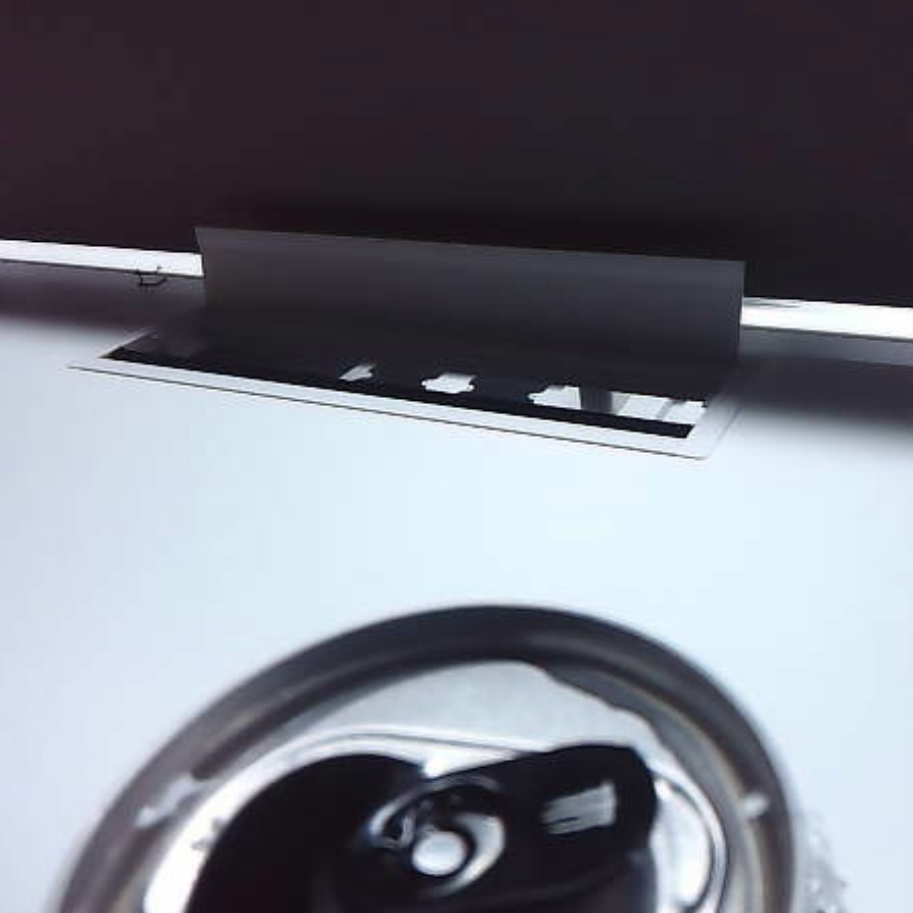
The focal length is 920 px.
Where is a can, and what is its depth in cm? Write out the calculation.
Pixel: (465, 789)
Opposite edges: (123, 792), (787, 792)
Apparent size = 787 - 123 = 664 px
Physical size: about 18.4 cm
Depth = focal length * physical size / apparent size = 920 * 18.4 / 664 = 25.5 cm
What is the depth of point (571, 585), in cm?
33.1
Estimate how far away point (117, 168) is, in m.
0.636
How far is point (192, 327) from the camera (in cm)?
59.5
